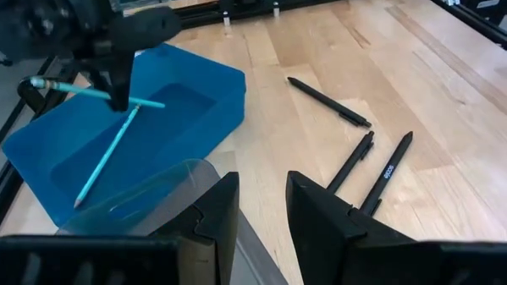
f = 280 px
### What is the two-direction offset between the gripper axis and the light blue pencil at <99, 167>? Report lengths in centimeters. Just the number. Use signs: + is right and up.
-19.1, -10.3

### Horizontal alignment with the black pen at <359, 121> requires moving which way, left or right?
right

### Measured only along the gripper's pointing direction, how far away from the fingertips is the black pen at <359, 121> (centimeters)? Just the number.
23.4

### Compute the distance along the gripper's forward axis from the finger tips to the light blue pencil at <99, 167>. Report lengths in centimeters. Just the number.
22.0

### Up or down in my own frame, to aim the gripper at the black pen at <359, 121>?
down

